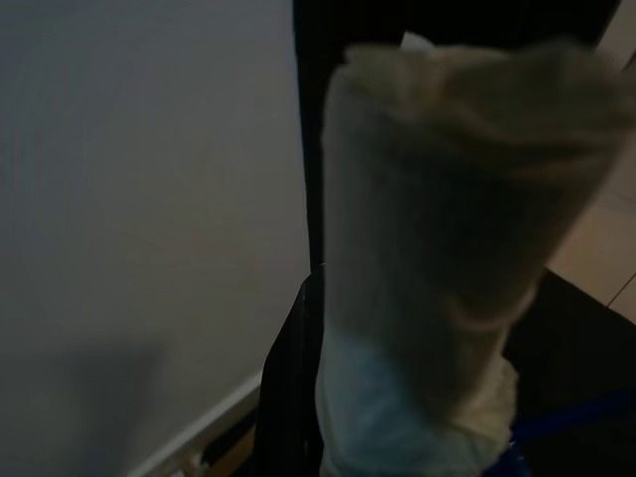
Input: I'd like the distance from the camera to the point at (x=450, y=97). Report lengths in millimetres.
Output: 56 mm
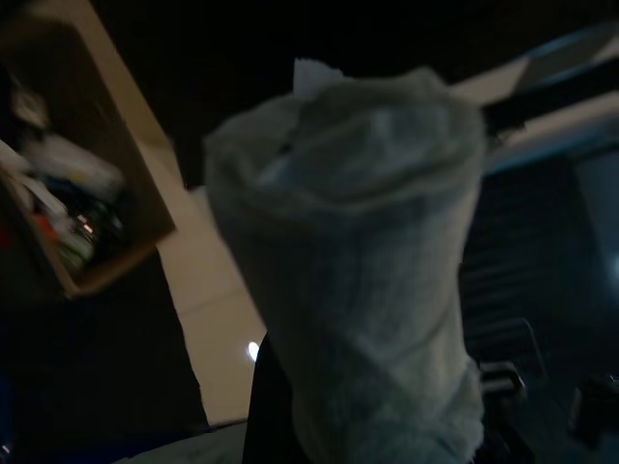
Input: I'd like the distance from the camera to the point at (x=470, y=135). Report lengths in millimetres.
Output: 76 mm
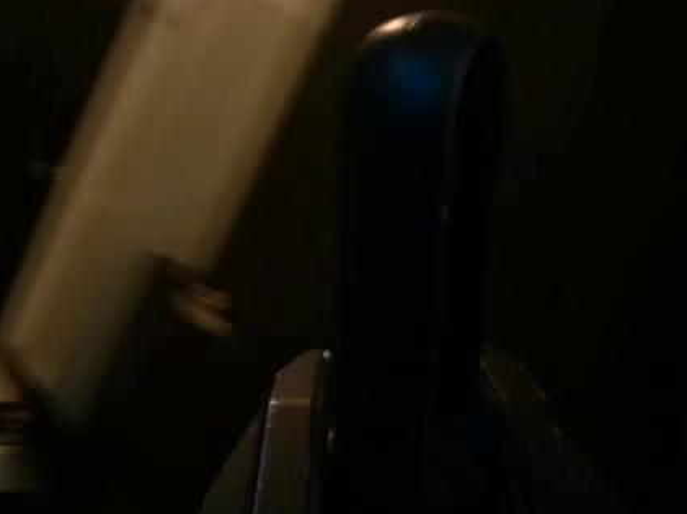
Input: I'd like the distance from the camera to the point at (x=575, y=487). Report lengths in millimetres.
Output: 71 mm
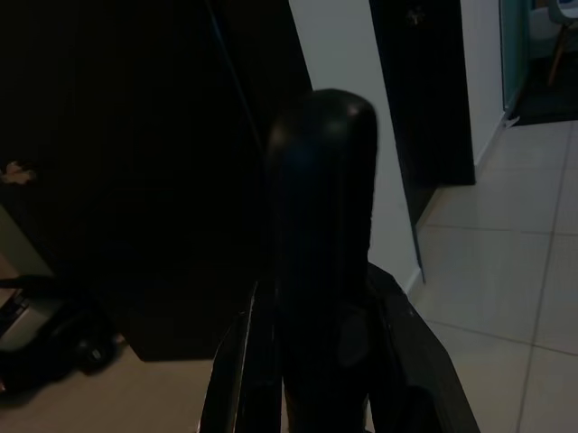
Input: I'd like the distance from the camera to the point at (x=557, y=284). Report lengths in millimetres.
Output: 1074 mm
